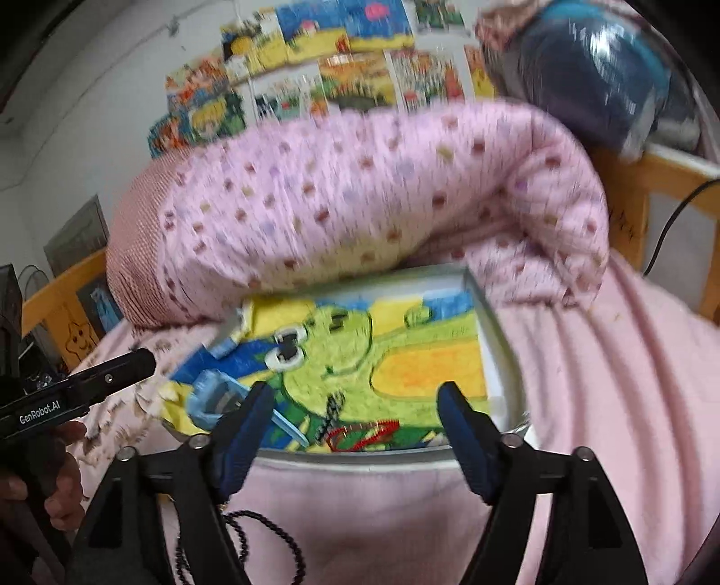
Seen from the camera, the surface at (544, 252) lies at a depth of 30.0cm.
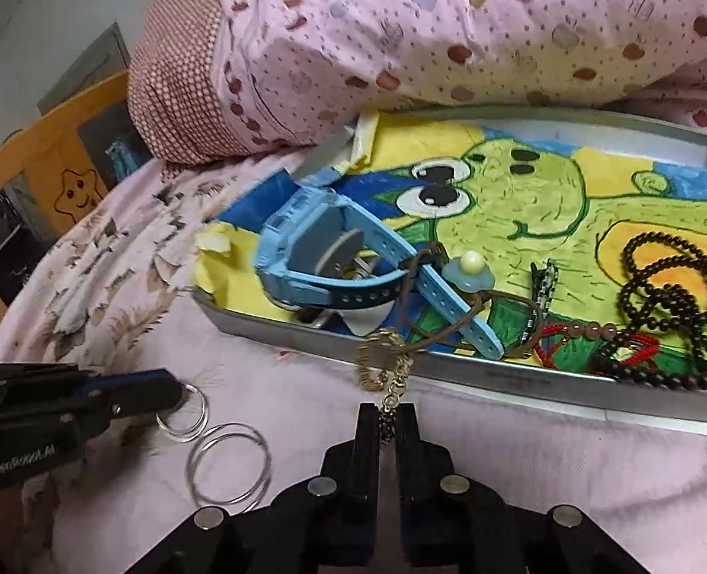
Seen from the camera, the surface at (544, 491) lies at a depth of 10.1cm.
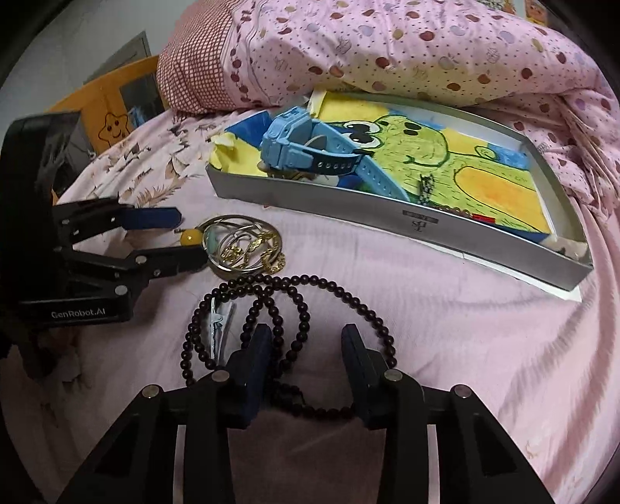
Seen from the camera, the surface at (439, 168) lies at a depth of 19.8cm.
